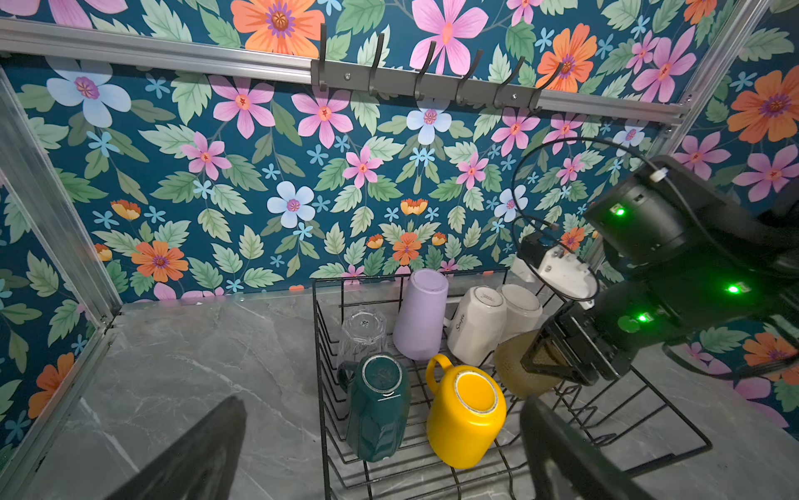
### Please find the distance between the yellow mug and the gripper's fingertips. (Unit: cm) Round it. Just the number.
26

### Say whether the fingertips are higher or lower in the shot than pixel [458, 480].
higher

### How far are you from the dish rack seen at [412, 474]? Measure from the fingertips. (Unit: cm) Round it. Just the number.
35

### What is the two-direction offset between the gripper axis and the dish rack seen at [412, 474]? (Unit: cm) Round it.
right: 3, down: 32

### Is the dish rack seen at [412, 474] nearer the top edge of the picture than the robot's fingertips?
no

